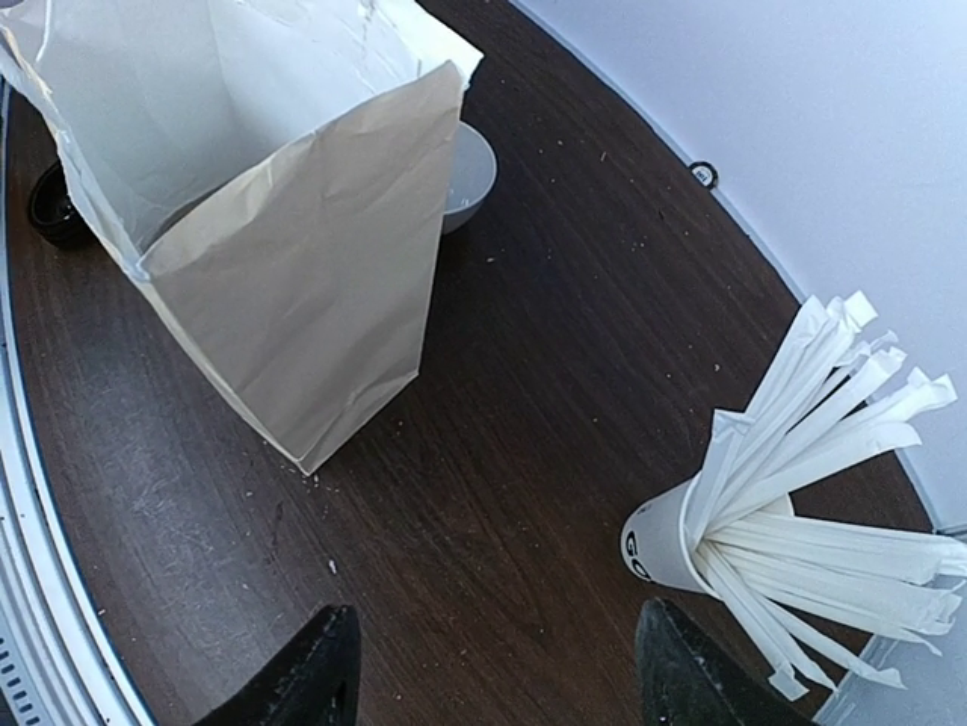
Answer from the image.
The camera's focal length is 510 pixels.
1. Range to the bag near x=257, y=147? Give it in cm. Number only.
31
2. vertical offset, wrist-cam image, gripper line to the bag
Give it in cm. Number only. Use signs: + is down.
-10
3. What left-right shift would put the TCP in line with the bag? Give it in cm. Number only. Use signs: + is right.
-16
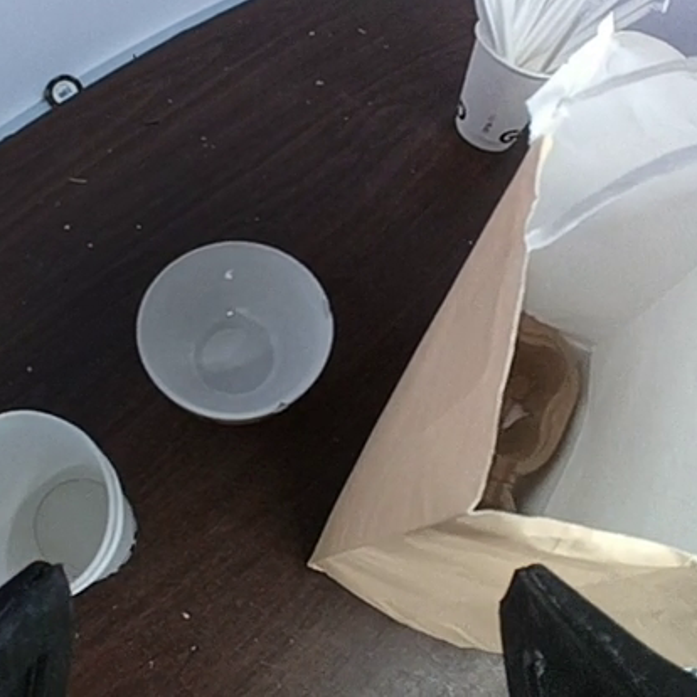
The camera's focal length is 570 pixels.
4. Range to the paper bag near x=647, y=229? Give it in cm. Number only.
25
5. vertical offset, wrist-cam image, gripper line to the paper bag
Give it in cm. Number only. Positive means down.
-2
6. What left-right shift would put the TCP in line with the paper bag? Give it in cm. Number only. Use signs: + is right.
19
